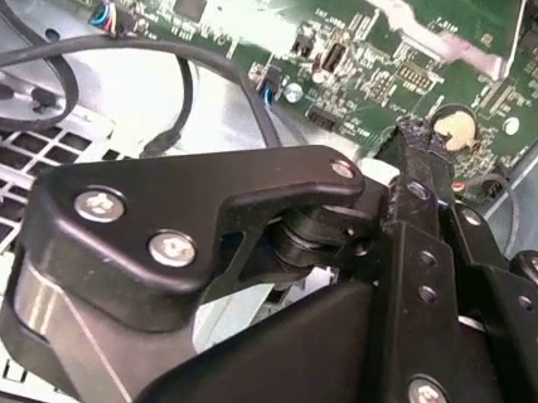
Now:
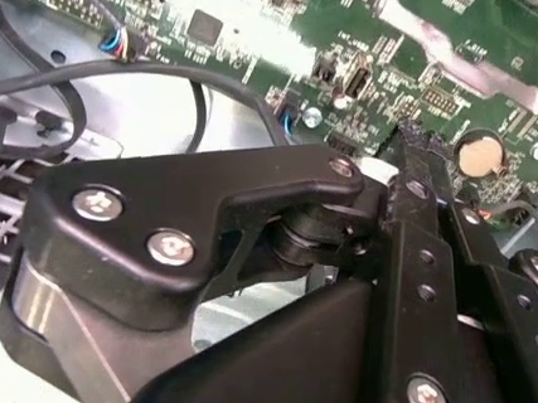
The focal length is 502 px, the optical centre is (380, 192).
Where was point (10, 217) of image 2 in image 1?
[6, 183]
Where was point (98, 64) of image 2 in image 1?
[89, 39]
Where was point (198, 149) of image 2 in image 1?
[185, 127]
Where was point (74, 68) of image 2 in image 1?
[66, 43]
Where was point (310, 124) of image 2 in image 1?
[291, 98]
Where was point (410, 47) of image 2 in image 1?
[384, 24]
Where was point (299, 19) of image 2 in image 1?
out of view
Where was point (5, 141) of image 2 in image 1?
[0, 113]
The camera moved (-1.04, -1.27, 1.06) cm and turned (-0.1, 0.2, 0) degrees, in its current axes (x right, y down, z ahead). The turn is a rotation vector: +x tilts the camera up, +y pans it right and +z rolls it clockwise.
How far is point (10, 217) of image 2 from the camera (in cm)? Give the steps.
In image 1: (6, 183)
Lens distortion: too large to triangulate
Depth by eye ≈ 18.1 cm
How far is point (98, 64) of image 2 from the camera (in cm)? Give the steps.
In image 1: (89, 39)
Lens distortion: small
Corrected for the turn = (89, 39) rotated by (0.1, -0.2, 0) degrees = (86, 38)
Disparity in y = 38 − 64 = -26 px
Pixels from centre = 38 − 192 = -154 px
Depth = (focal length × move down − pixels from centre × move ahead) / disparity = (502 × (-1.27) − (-154) × 1.06) / (-26) = (-637.54 − (-163.24)) / (-26) = -474.3 / (-26) = 18.2 cm
